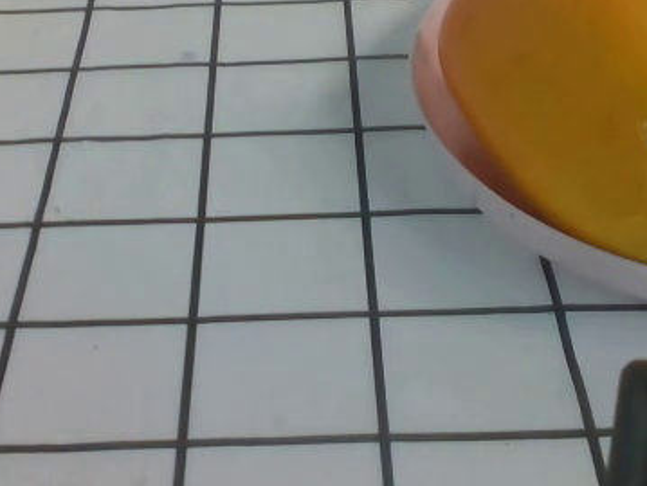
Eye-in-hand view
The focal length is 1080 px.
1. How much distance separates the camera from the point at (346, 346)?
About 11.2 inches.
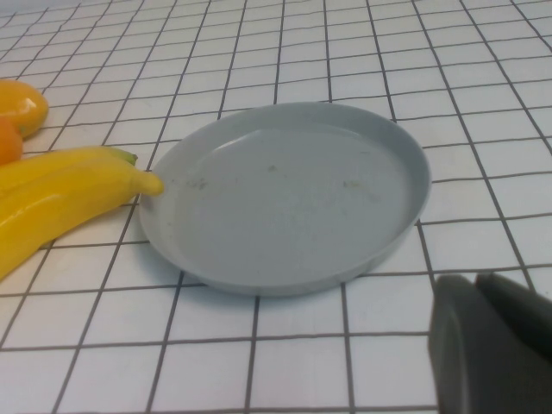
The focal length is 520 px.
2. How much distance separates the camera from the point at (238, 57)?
About 21.5 inches.
